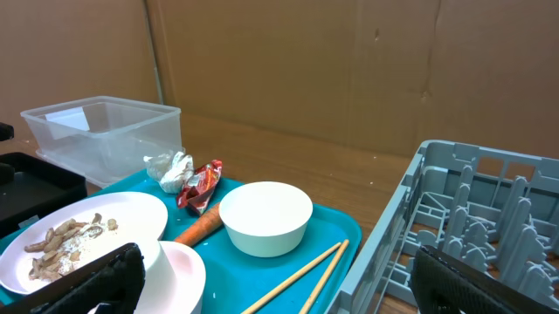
(1) Estimate the distance between the camera and the teal tray at pixel x=243, y=276. (Unit: cm)
Solution: 32.0
(2) Horizontal and vertical move so the jaws point at the teal tray at pixel x=243, y=276 in cm? Use signs: + is left and up.
Solution: [3.9, -18.6]
